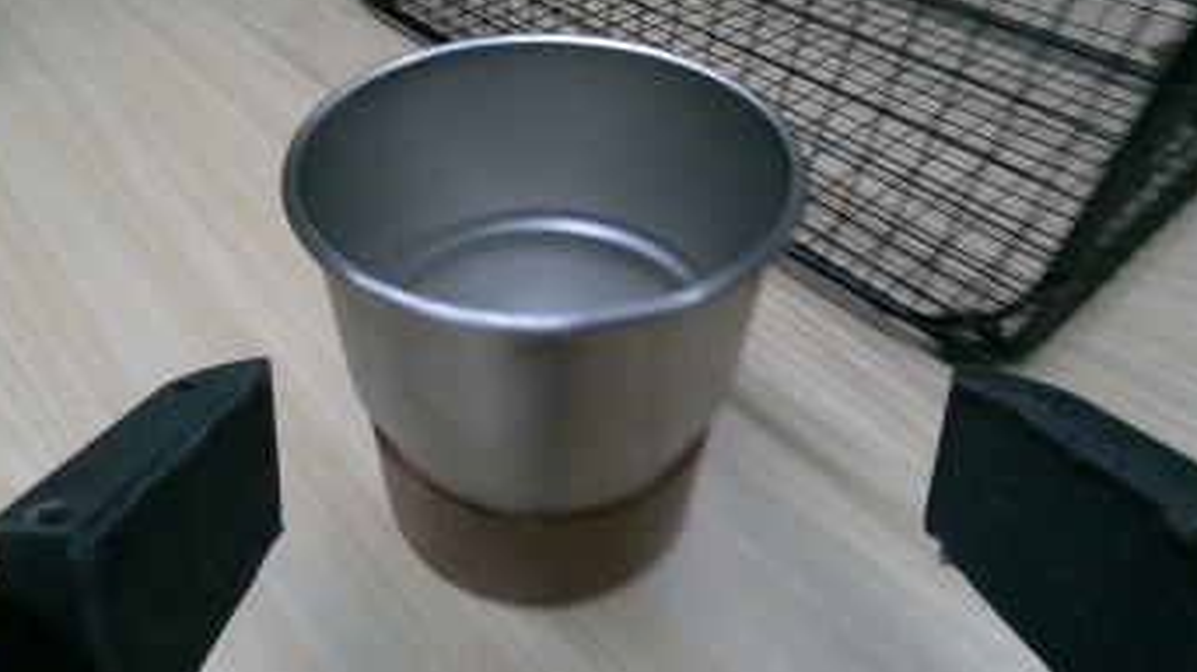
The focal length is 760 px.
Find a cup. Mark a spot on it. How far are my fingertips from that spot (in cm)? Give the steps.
Where the fingertips would meet: at (587, 380), depth ≈ 11.2 cm
Cup: at (540, 183), depth ≈ 16.3 cm
Ahead = object depth − fingertip depth = 16.3 − 11.2 = 5.1 cm
Right of the fingertips ≈ -0.6 cm
Down from the fingertips ≈ -3.9 cm
Straight-line distance = √(ahead² + right² + down²) = √(5.1² + (-0.6)² + (-3.9)²) = 6.4 cm
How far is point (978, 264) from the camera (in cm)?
22.5
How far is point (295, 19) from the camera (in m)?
0.35
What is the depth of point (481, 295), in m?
0.16
